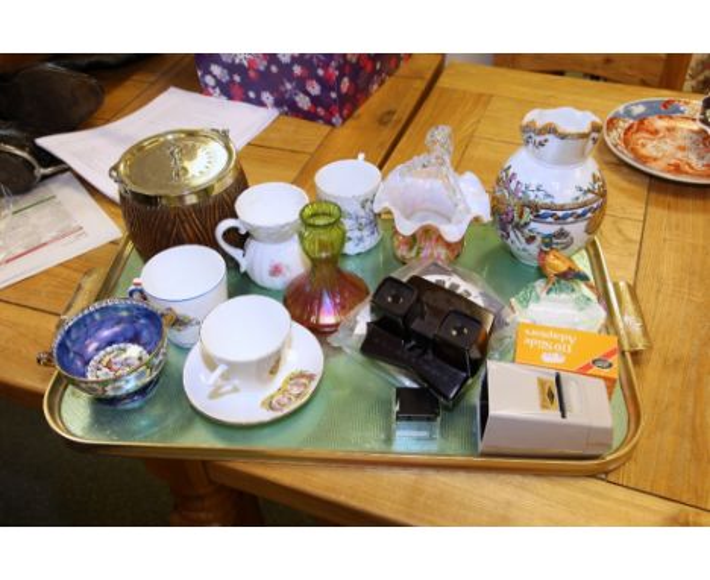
Ignore everything else; how wide is the white saucer located at (264, 400)?
4.9 inches.
What's the span of the white paper located at (149, 123) along its longest direction?
12.1 inches.
Before I go further, how long is the tray?
20.9 inches.
The floral painted jug located at (551, 185) — how long is it?
6.1 inches.
If you measured from the camera, would the white saucer located at (264, 400) or the white paper located at (149, 123) be closer?
The white saucer.
Compute the depth of the tray in camera coordinates.
35.5 inches.
